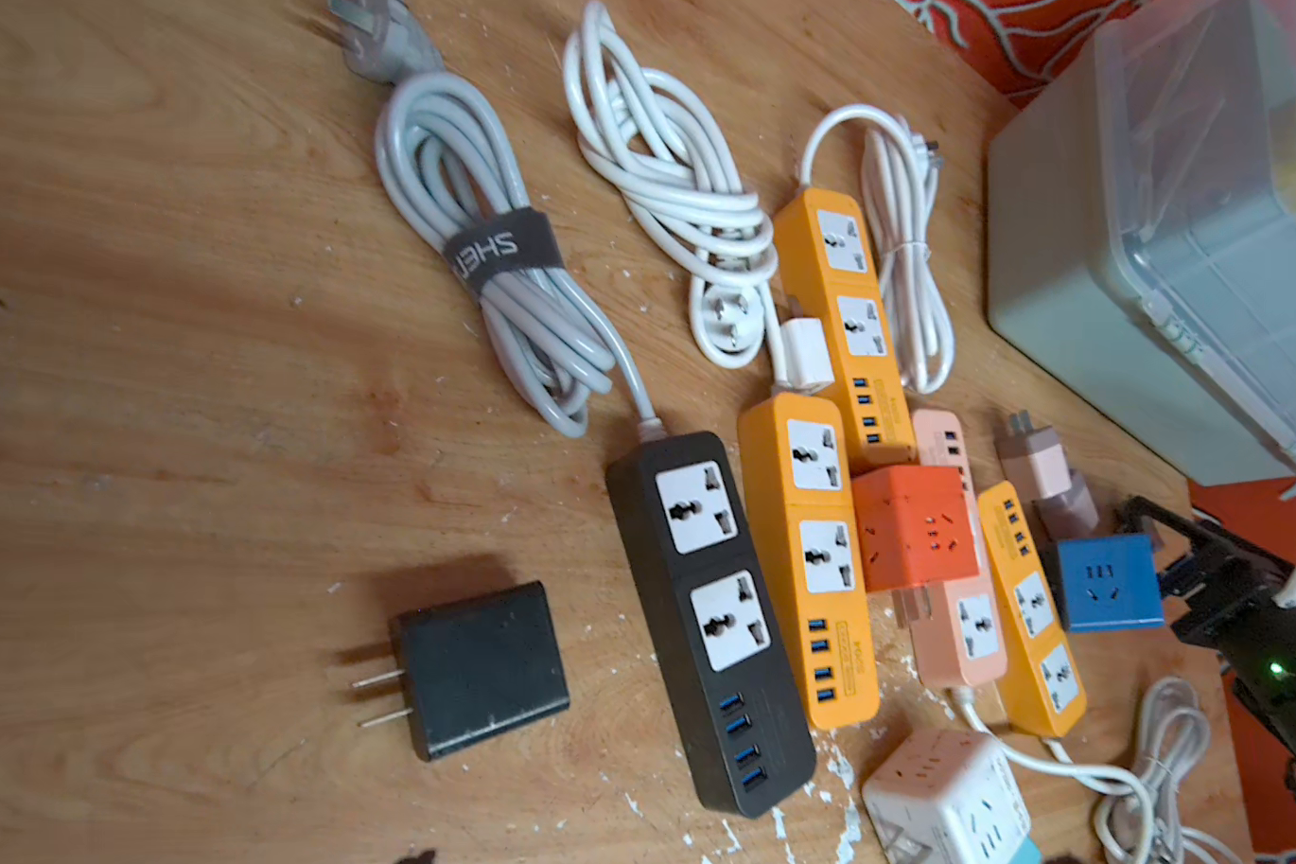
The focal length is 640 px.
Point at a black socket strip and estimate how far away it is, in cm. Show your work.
Position in the image: (706, 617)
Opposite edges: (658, 440), (767, 809)
Size in pixels = √((767 - 658)² + (809 - 440)²) = 385 px
Actual size ≈ 15.6 cm
Distance = focal length · actual size / size in pixels = 640 · 15.6 / 385 = 25.9 cm
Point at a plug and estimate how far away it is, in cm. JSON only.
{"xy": [481, 668], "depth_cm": 22.2}
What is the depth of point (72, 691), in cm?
18.0
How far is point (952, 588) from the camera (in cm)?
37.3
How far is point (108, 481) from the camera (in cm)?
19.2
